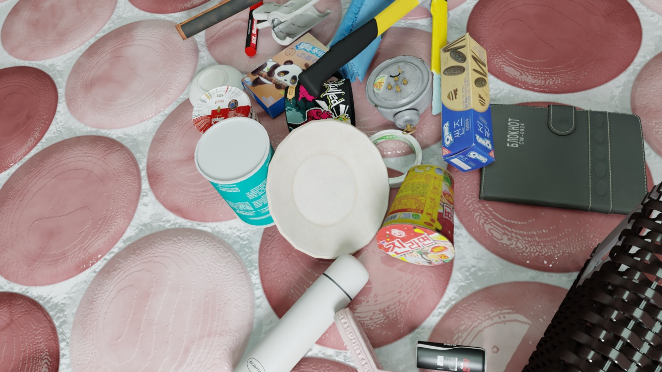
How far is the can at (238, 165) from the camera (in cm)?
66.8
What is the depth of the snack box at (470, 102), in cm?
70.4
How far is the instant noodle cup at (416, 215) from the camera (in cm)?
63.1
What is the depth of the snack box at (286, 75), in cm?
81.5
